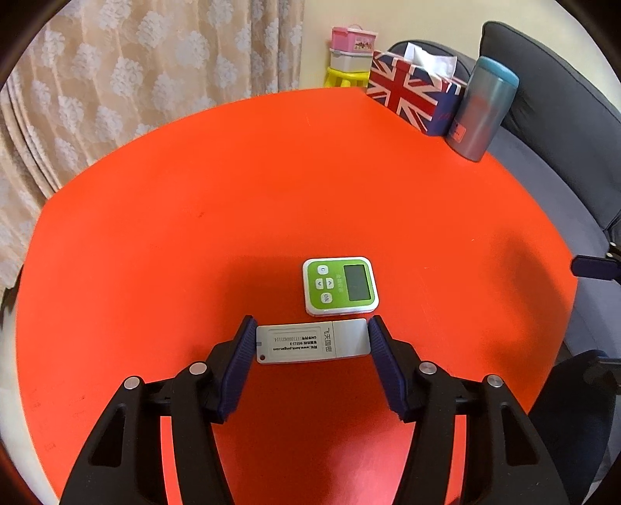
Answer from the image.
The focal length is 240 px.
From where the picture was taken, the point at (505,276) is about 17 centimetres away.
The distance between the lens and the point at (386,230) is 19 centimetres.
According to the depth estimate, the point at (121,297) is 14 centimetres from the camera.
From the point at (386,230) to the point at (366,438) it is 15 centimetres.
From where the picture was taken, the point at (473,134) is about 24 centimetres away.
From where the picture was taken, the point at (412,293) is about 16 centimetres away.
